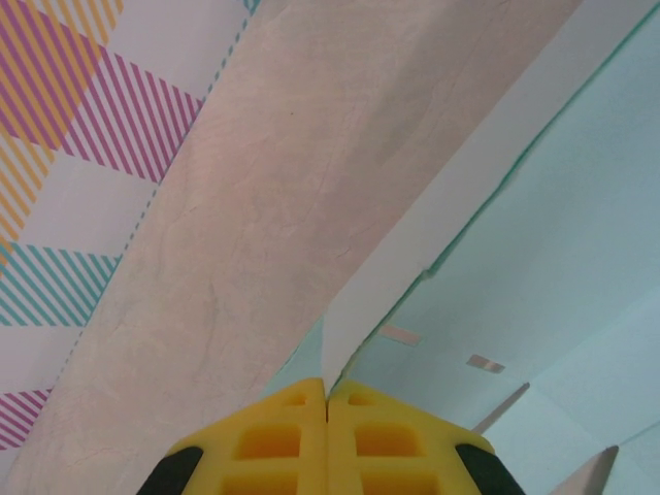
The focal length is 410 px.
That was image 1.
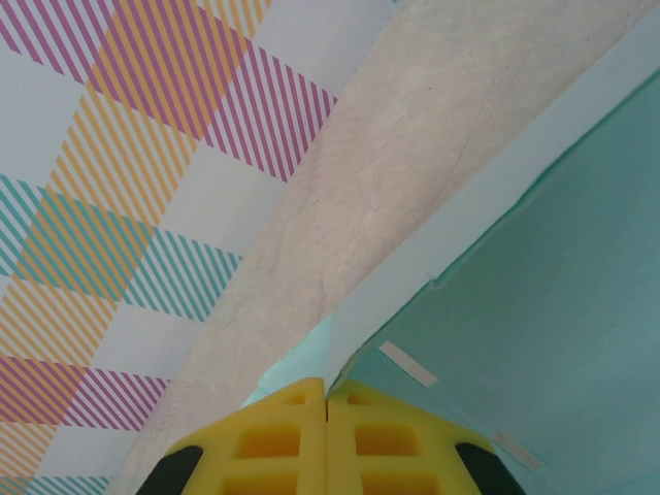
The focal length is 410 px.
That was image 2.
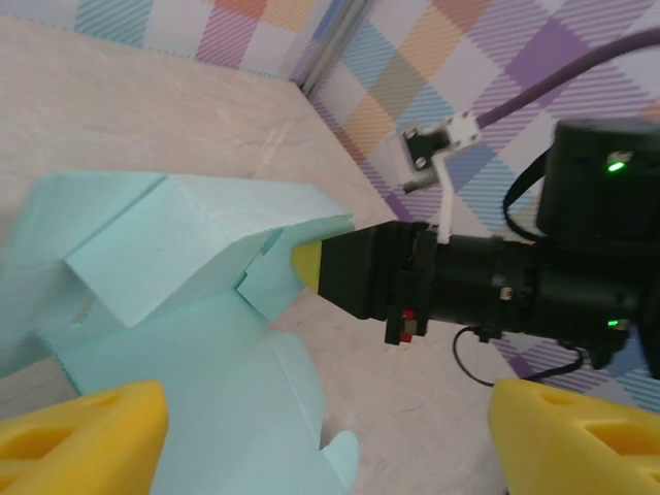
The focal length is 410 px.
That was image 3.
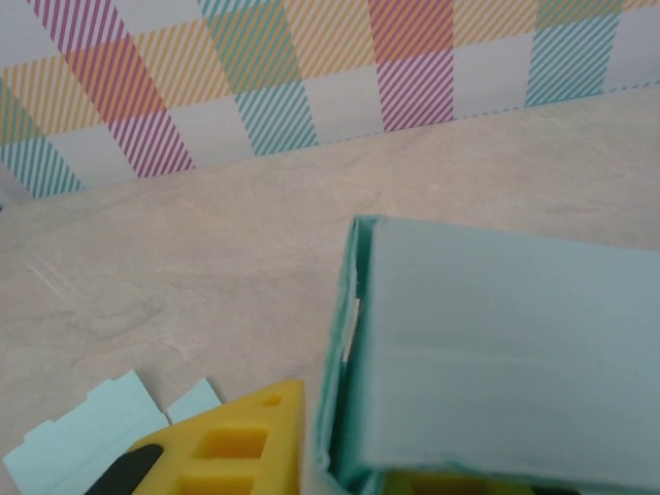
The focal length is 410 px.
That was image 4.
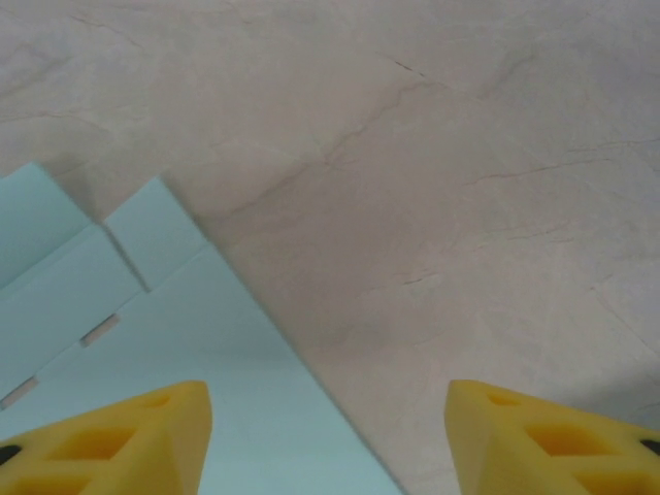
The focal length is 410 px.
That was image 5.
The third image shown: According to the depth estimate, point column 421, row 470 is 37.6 cm from the camera.
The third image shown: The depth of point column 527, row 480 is 7.9 cm.
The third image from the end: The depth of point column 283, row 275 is 29.7 cm.
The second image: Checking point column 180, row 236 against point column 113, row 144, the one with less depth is point column 113, row 144.
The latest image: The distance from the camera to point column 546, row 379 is 17.3 cm.
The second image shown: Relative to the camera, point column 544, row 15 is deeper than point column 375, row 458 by 13.7 cm.
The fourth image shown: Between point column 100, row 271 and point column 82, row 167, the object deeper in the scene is point column 82, row 167.
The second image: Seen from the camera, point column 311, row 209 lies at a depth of 31.2 cm.
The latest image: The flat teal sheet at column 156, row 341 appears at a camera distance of 18.7 cm.
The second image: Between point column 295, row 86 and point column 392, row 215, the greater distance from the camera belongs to point column 295, row 86.
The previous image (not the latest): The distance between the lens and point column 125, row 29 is 44.2 cm.
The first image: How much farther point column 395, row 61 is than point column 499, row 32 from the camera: 3.3 cm.
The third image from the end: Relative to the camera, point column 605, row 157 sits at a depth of 18.5 cm.
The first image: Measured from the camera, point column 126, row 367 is 35.1 cm away.
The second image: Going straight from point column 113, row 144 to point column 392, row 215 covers 22.4 cm.
